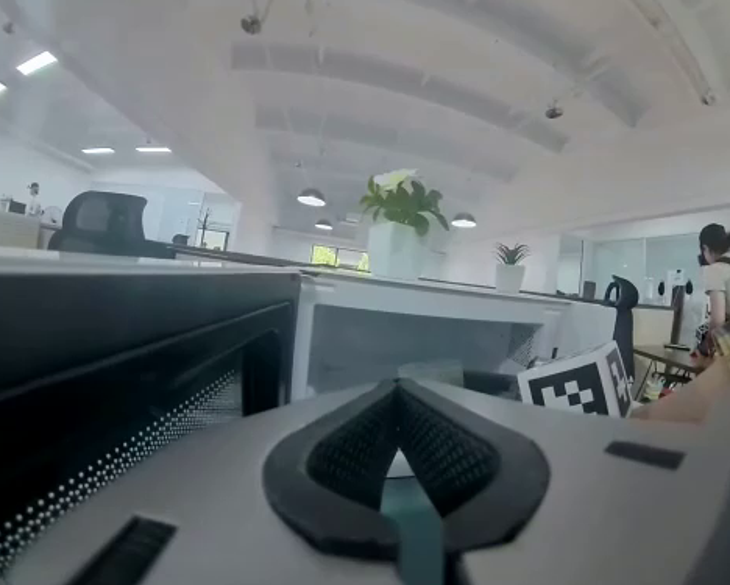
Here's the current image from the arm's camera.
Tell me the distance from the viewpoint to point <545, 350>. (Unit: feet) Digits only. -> 0.8
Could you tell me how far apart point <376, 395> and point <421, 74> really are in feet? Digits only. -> 11.7
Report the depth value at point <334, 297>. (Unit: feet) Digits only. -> 0.7
